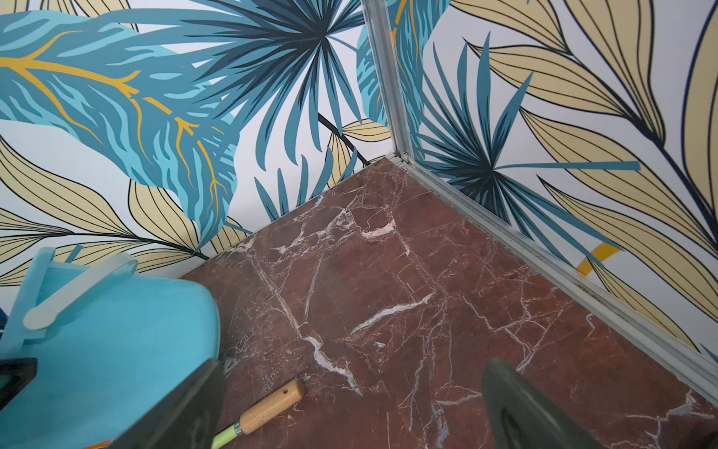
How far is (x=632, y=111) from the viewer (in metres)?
0.25

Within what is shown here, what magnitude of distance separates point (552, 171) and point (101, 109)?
678 millimetres

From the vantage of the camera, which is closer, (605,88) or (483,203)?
(605,88)

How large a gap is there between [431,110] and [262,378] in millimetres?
514

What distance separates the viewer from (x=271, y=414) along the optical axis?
1.088 ft

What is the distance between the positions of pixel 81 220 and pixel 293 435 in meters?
0.52

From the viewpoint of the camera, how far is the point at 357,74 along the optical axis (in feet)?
1.86

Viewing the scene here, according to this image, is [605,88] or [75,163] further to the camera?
[75,163]

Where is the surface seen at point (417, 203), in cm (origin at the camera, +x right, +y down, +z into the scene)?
(11.0, -3.8, 52.0)

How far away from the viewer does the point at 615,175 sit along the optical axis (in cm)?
28.9

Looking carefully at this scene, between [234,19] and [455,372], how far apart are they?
1.927ft

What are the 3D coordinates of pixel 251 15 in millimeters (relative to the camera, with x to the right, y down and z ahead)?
(-183, -330, 443)

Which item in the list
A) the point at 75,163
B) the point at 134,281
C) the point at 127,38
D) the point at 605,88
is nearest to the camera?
the point at 605,88

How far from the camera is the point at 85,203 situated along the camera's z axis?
47.0cm

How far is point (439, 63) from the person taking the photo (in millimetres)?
439

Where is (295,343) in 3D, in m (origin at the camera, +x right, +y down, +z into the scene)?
(-0.095, 0.163, 0.400)

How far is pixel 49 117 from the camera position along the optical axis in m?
0.40

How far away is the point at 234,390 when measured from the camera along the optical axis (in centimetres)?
37.8

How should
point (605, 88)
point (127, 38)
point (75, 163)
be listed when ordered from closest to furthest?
point (605, 88)
point (127, 38)
point (75, 163)

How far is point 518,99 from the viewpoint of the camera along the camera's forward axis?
0.34 metres

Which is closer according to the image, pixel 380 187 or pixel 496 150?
pixel 496 150

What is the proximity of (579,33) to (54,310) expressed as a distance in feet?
1.70

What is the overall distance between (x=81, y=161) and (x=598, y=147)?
73.7 centimetres
